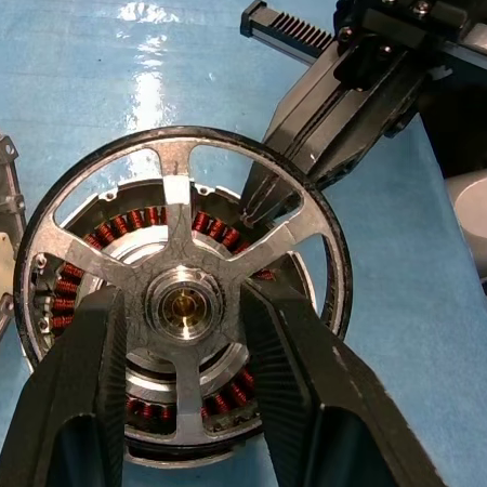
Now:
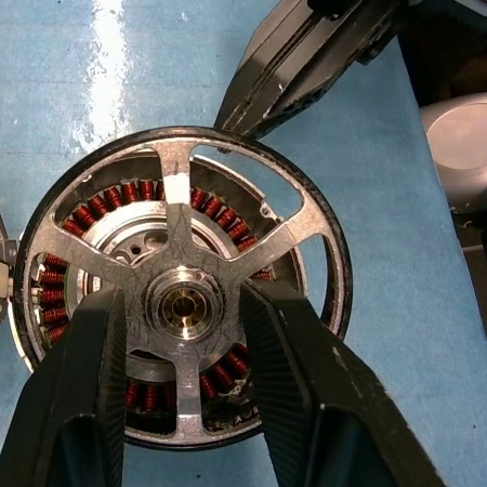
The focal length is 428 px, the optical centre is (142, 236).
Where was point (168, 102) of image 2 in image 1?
hidden
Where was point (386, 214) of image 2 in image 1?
[406, 263]
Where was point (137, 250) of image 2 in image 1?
hidden
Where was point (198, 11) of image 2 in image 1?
[225, 72]
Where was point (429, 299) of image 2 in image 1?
[454, 352]
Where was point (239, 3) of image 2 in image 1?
[263, 67]
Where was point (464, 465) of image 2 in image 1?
out of view
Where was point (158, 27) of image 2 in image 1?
[187, 84]
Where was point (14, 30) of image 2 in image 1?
[57, 81]
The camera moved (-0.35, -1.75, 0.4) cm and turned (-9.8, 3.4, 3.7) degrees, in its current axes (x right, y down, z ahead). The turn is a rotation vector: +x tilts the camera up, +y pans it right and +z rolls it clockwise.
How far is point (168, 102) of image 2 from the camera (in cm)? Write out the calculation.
In image 1: hidden, so can't triangulate
Depth by eye ≈ 19.6 cm
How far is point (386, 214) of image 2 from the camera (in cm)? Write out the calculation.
In image 1: (406, 263)
Lens distortion: small
Corrected for the turn = (406, 263) rotated by (9.8, -3.4, -3.7) degrees = (373, 174)
Disparity in y = 174 − 214 = -40 px
Pixels from centre = 174 − 236 = -62 px
Depth = (focal length × move down − pixels from centre × move ahead) / disparity = (428 × (-1.75) − (-62) × 0.4) / (-40) = (-749 − (-24.8)) / (-40) = -724.2 / (-40) = 18.1 cm
